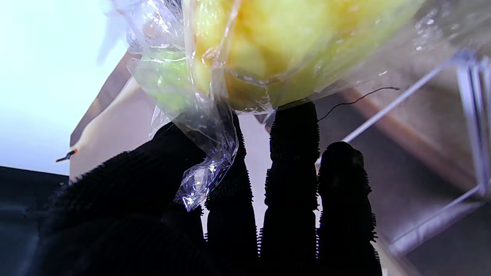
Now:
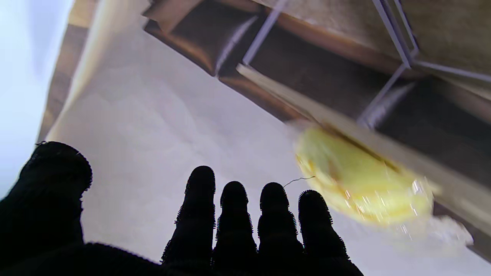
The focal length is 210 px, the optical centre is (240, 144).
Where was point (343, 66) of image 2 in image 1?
[402, 158]
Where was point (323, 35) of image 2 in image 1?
[386, 119]
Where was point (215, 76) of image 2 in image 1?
[262, 123]
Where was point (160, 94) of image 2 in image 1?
hidden
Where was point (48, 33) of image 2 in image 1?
[121, 36]
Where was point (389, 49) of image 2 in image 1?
[459, 159]
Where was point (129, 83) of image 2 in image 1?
hidden
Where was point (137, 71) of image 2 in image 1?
hidden
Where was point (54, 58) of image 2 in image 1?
[118, 58]
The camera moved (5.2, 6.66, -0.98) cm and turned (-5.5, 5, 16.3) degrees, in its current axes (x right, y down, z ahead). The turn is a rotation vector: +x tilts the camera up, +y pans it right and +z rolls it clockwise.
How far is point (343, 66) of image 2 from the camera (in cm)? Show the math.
Same point in image 1: (402, 158)
Lens distortion: small
Corrected for the turn = (402, 158) rotated by (5.5, -5, -16.3) degrees = (371, 97)
Disparity in y = 97 - 66 = 31 px
Pixels from centre = 97 - 144 = -47 px
Depth = (focal length × move down - pixels from centre × move ahead) / disparity = (210 × 6.66 - (-47) × (-0.98)) / 31 = (1398.6 - 46.06) / 31 = 1352.54 / 31 = 43.6 cm
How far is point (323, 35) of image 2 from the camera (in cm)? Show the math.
Same point in image 1: (386, 119)
Lens distortion: small
Corrected for the turn = (386, 119) rotated by (5.5, -5, -16.3) degrees = (349, 64)
Disparity in y = 64 - 35 = 29 px
Pixels from centre = 64 - 144 = -80 px
Depth = (focal length × move down - pixels from centre × move ahead) / disparity = (210 × 6.66 - (-80) × (-0.98)) / 29 = (1398.6 - 78.4) / 29 = 1320.2 / 29 = 45.5 cm
